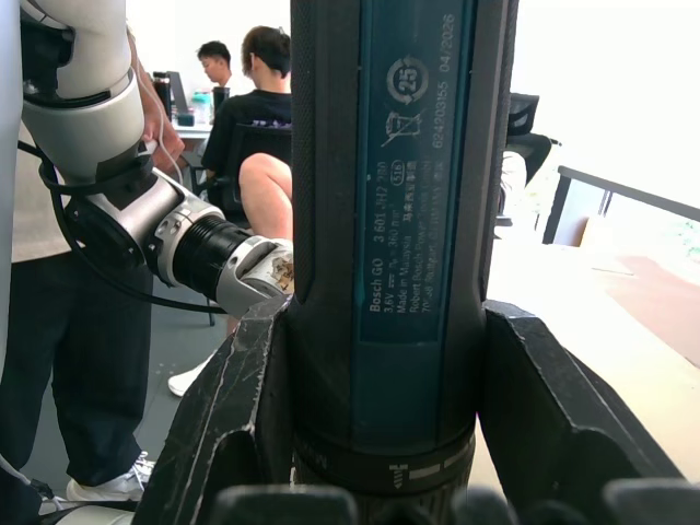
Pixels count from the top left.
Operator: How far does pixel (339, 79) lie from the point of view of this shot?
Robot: Around 62 millimeters.
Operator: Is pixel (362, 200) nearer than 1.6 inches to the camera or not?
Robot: Nope
